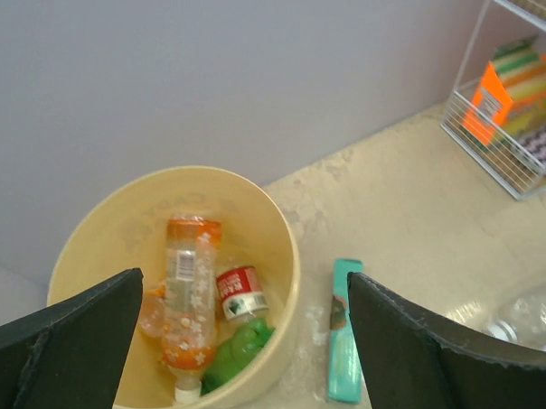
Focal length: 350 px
Prompt: Does a 290 mm forward stroke of the gripper leave the fingertips short of the bin at pixel x=118, y=237? Answer in JSON.
Response: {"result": false}

Prompt: Relative to the gripper, is the bin at pixel x=118, y=237 on the right? Answer in JSON.
Response: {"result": false}

Prompt: Which direction should the gripper move sideways to line up with the bottle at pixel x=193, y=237? Answer in JSON.
Response: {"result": "left"}

